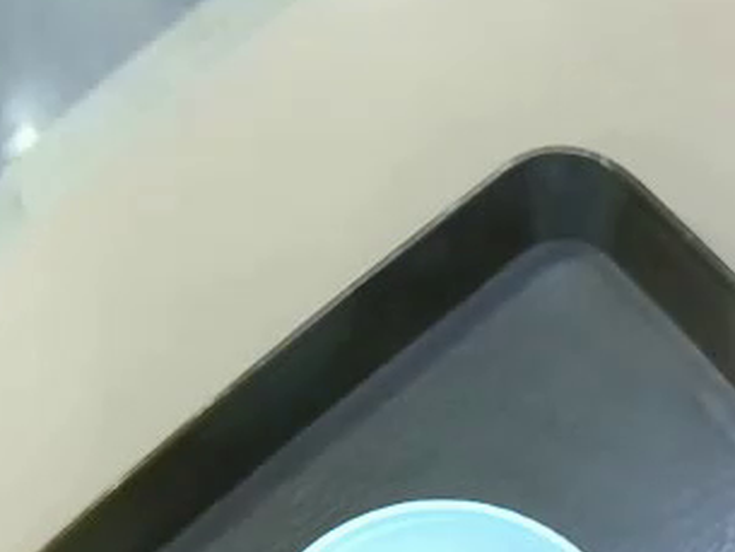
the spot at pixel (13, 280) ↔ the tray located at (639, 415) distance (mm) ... 272
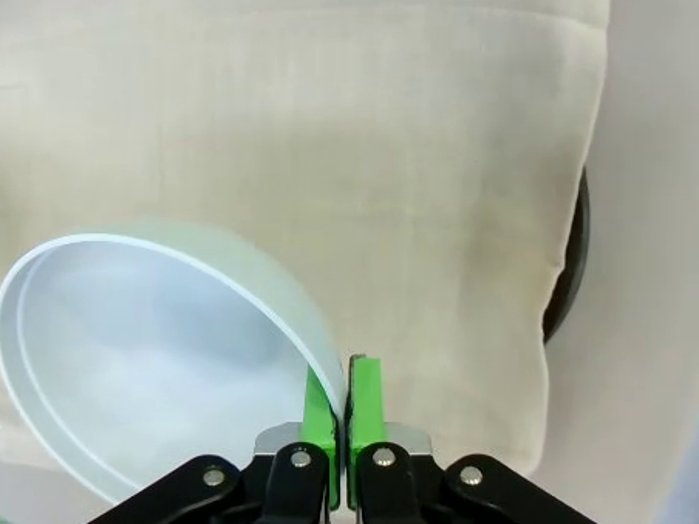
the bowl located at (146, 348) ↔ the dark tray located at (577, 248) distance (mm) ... 173
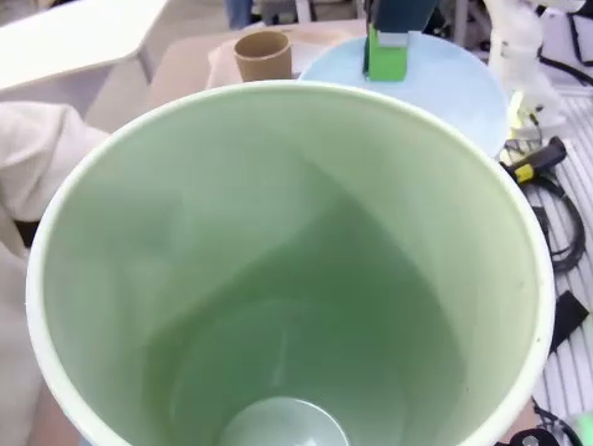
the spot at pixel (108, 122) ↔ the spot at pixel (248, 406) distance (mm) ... 2459
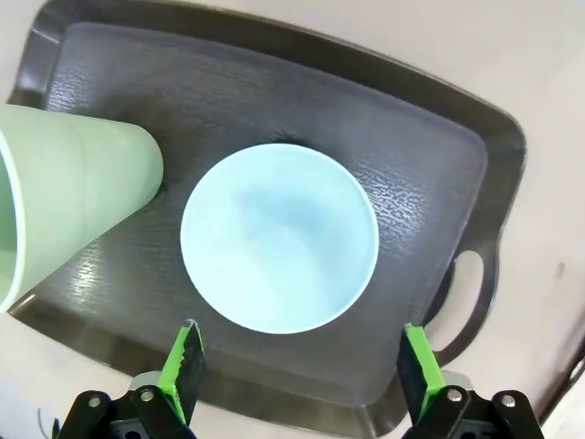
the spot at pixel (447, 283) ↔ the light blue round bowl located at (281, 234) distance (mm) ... 142
